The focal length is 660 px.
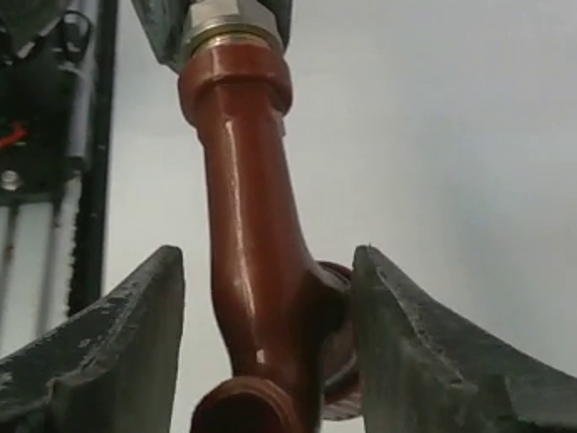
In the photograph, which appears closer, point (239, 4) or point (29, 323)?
point (239, 4)

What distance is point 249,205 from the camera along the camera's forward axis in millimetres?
134

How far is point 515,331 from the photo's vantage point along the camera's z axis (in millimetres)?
417

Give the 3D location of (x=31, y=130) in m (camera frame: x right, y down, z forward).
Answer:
(-0.198, -0.066, 0.495)

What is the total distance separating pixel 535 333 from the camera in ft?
1.366

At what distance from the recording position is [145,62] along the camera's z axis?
56.2 centimetres

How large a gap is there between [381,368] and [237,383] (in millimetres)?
25

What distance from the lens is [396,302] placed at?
0.109 m

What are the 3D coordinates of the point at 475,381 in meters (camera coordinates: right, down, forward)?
(0.022, 0.019, 0.079)

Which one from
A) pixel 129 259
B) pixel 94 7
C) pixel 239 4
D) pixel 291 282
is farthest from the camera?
pixel 94 7

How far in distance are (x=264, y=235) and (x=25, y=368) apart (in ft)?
0.191

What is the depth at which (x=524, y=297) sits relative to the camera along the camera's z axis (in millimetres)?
431

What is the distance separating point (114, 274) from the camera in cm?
43.5

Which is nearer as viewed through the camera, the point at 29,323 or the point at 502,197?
the point at 29,323

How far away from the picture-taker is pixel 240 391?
109 mm

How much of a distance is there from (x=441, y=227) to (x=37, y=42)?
12.40 inches

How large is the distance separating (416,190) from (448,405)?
41.6 centimetres

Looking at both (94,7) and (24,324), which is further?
(94,7)

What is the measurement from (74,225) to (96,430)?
0.401 metres

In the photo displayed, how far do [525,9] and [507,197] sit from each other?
0.238 m

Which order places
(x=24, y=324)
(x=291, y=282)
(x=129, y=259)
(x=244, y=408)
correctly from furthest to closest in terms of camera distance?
1. (x=129, y=259)
2. (x=24, y=324)
3. (x=291, y=282)
4. (x=244, y=408)

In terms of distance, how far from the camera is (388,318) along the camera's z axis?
0.108 metres

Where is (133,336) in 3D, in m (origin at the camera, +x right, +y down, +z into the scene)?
(-0.023, 0.017, 0.096)
